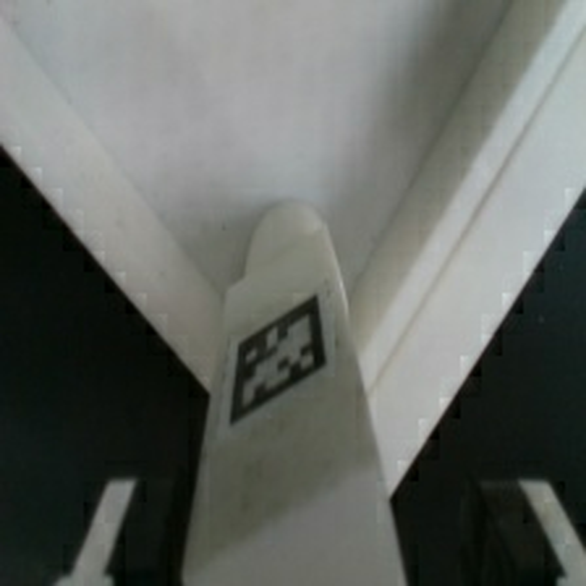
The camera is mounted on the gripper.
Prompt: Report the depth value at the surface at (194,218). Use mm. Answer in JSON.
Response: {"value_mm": 139}

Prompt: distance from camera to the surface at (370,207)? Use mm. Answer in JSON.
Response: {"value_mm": 141}

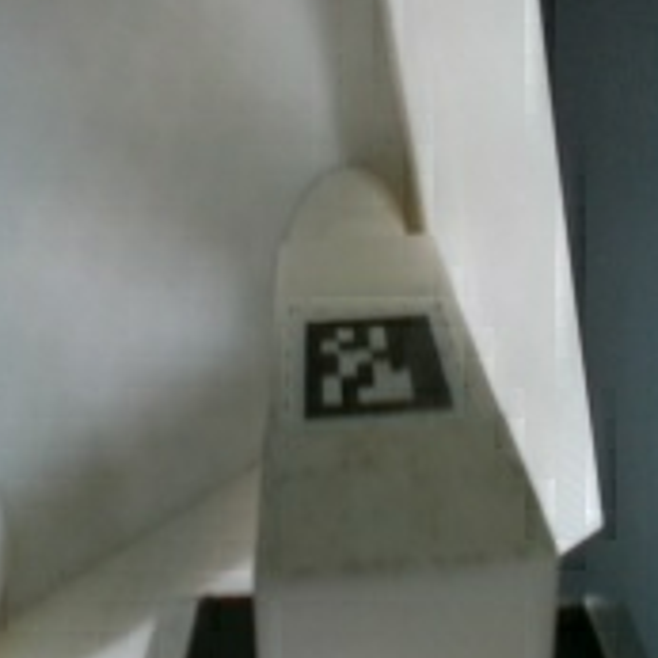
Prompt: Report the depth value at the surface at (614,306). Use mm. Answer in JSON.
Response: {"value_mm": 159}

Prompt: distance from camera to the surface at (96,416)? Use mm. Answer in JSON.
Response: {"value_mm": 160}

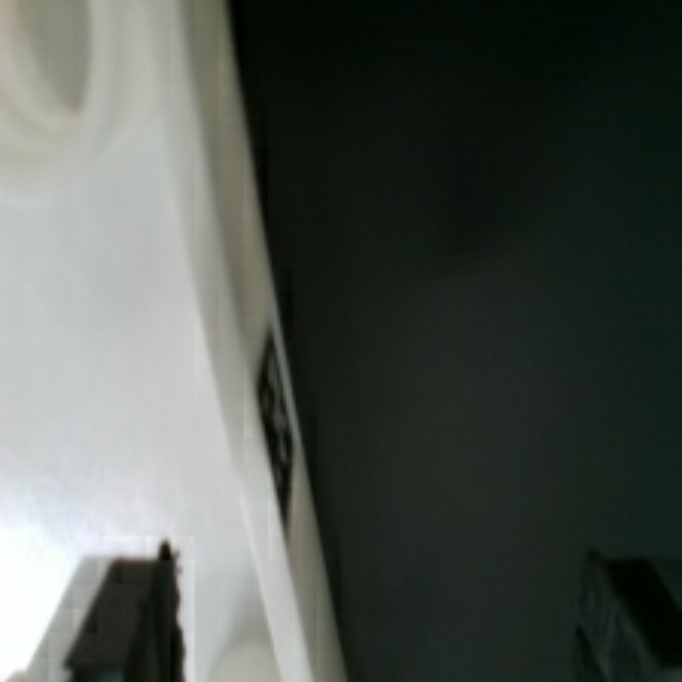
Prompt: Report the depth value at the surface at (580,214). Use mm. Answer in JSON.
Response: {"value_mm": 112}

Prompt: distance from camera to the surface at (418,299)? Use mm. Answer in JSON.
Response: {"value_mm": 115}

